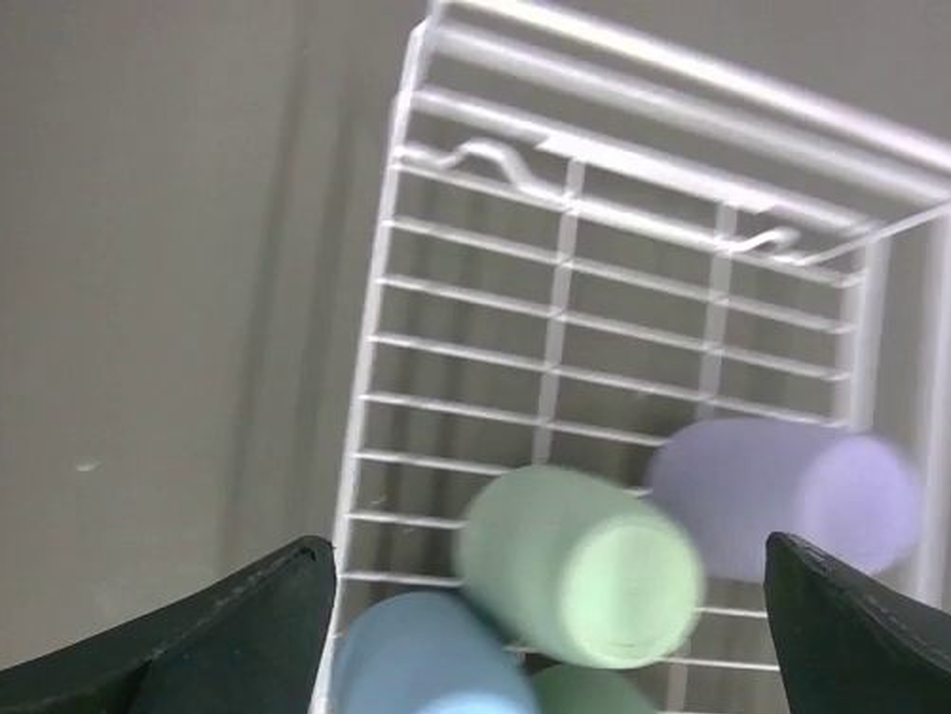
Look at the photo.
**Is the dish rack located at (634, 232) a place that the green cup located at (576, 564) reaches by moving closer to the camera or farther from the camera?**
farther

**Assuming the green cup stays put, should the dish rack located at (634, 232) be carried down or up in the picture to reach it?**
down

**Is the green cup narrow enough to fit between the fingers when they open to 5 in?**
Yes.

**Does the dish rack located at (634, 232) have to shift right or left so it's in the horizontal middle of the photo?**
left

